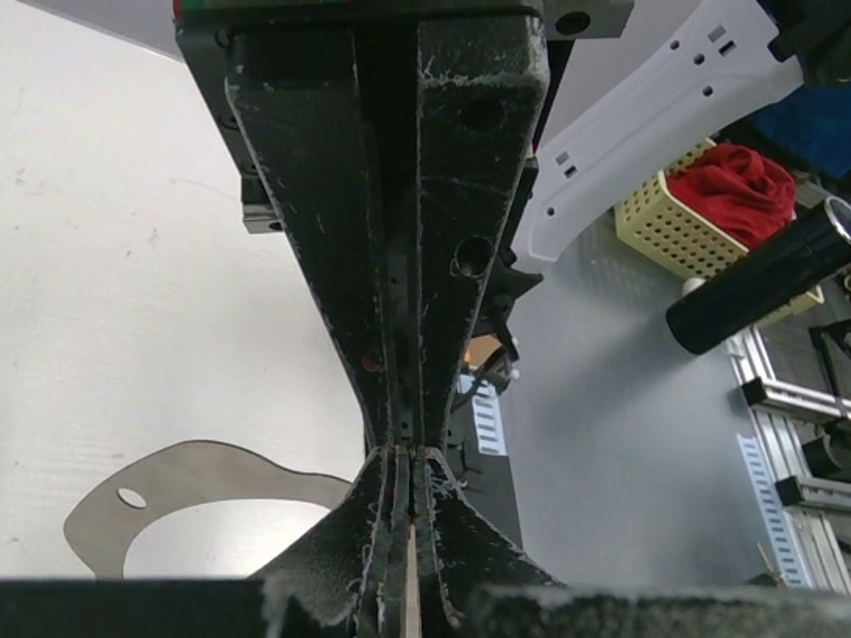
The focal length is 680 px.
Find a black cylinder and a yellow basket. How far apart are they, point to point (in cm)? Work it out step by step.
Black cylinder: pixel (826, 239), depth ≈ 66.1 cm
Yellow basket: pixel (665, 231), depth ≈ 80.5 cm
Difference across the image ≈ 11.4 cm
Depth difference = 80.5 - 66.1 = 14.4 cm
Total distance = √(difference across the image² + depth difference²) = √(11.4² + 14.4²) = 18.4 cm
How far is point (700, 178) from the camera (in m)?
0.879
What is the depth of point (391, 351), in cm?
15.4
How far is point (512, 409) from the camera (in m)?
0.608
